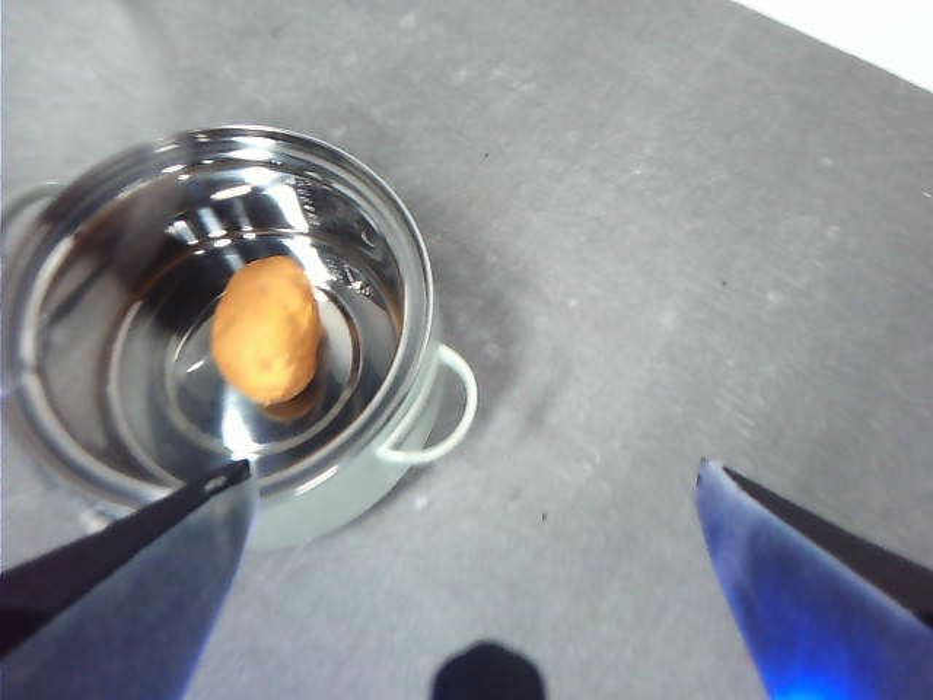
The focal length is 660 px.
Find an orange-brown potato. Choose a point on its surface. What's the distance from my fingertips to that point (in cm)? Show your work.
Where the fingertips would meet: pixel (477, 474), depth ≈ 13.4 cm
Orange-brown potato: pixel (267, 330), depth ≈ 38.9 cm
Forward = object depth − fingertip depth = 38.9 − 13.4 = 25.5 cm
Right of the fingertips ≈ -12.4 cm
Down from the fingertips ≈ -3.6 cm
Straight-line distance = √(forward² + right² + down²) = √(25.5² + (-12.4)² + (-3.6)²) = 28.6 cm
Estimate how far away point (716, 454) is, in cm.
47.7
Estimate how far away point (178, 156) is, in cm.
39.5
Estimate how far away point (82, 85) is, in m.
0.582
